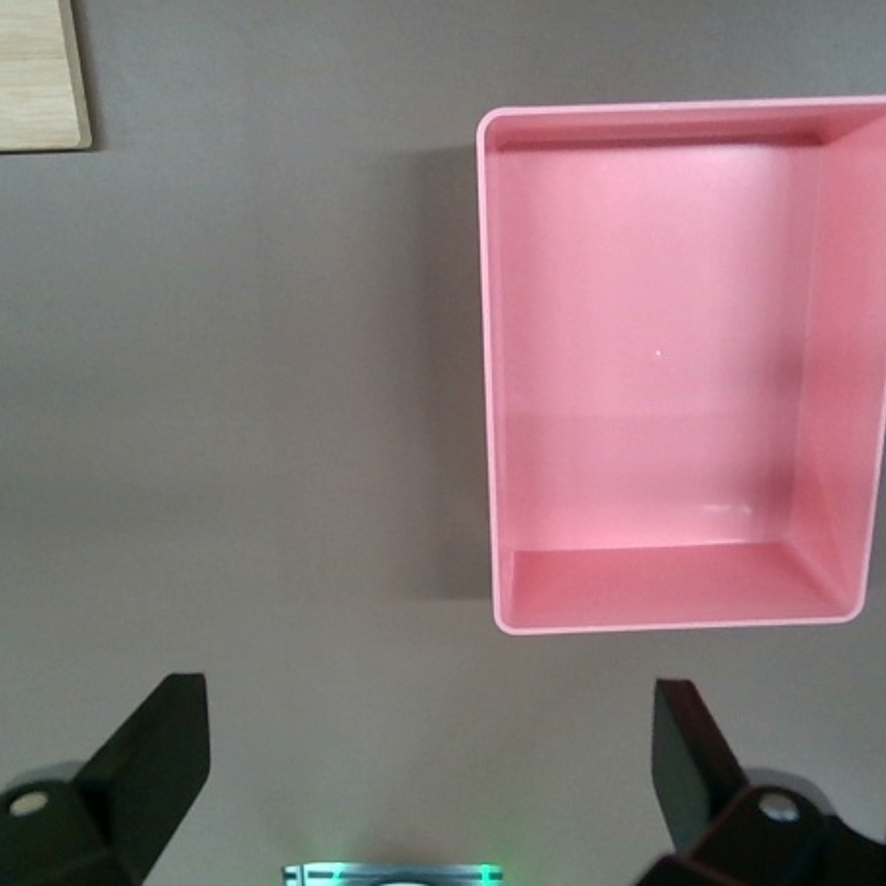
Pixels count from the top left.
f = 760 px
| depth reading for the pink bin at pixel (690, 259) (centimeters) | 52.3 |
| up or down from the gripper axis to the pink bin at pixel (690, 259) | up |
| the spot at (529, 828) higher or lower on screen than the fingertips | lower |
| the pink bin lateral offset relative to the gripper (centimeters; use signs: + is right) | 15.4 |
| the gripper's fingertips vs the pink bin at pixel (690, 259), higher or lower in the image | lower |
